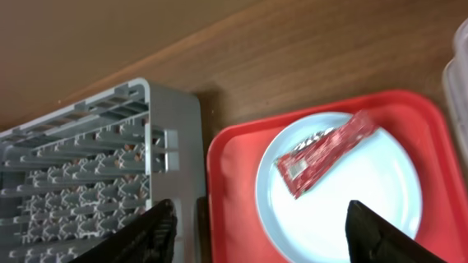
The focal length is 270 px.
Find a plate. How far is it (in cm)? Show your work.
Location: (372, 177)
Endpoints: (258, 214), (409, 159)
Span in pixels = sqrt((409 - 258)^2 + (214 - 159)^2) = 161 px
Real span: about 18.5 cm
Depth = focal length * real span / span in pixels = 270 * 18.5 / 161 = 31.0 cm
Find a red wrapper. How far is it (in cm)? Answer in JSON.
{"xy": [304, 164], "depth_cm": 32.1}
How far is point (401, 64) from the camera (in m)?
0.318
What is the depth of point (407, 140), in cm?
29.8
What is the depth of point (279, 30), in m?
0.402
